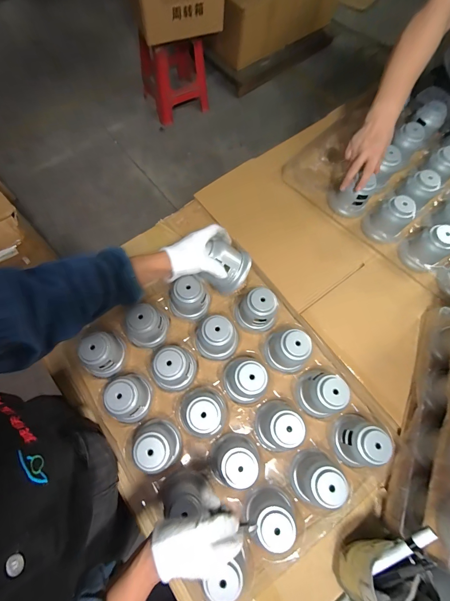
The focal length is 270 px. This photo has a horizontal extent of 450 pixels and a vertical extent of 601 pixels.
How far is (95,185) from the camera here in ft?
5.595

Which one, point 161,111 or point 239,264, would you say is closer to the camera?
point 239,264

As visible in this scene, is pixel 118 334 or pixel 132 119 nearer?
pixel 118 334

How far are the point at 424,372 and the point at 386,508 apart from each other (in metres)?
0.260

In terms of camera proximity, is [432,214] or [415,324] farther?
[432,214]

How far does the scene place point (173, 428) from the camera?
0.505m

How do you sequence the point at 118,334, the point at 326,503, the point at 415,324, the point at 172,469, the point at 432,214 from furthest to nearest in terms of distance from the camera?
the point at 432,214 → the point at 415,324 → the point at 118,334 → the point at 172,469 → the point at 326,503

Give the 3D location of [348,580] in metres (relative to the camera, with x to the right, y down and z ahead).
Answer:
(0.188, 0.432, 0.409)

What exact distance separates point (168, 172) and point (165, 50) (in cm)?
61.8

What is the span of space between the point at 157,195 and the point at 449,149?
1.399 metres

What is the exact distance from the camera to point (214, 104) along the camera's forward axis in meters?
1.941

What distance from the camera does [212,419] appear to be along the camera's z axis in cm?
46.1

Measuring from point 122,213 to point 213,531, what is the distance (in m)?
1.684

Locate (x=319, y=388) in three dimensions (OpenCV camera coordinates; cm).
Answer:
(16.7, 16.1, 49.3)

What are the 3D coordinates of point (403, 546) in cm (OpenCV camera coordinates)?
(25.8, 36.0, 39.4)

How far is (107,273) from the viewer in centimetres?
38.5

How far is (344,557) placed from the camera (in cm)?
43.9

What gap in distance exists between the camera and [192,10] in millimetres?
1379

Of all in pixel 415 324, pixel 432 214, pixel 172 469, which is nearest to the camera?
pixel 172 469

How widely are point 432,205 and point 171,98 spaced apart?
1805mm

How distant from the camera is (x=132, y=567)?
0.291 m

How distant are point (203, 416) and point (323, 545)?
0.314m

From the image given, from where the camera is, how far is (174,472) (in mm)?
484
